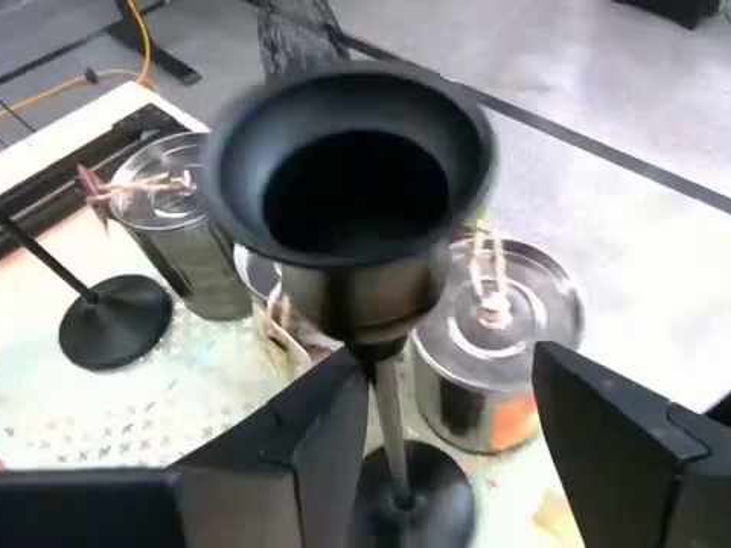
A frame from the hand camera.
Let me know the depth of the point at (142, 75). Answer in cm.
About 220.2 centimeters from the camera.
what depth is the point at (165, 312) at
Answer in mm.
I'd say 329 millimeters.
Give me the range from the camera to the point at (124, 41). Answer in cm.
That's 241.2 centimeters.
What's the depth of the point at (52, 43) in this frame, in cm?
Close to 245.4 centimeters.
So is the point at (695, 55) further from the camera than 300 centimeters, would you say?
no
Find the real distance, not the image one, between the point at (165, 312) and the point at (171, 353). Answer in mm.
Roughly 29 millimeters in a straight line.
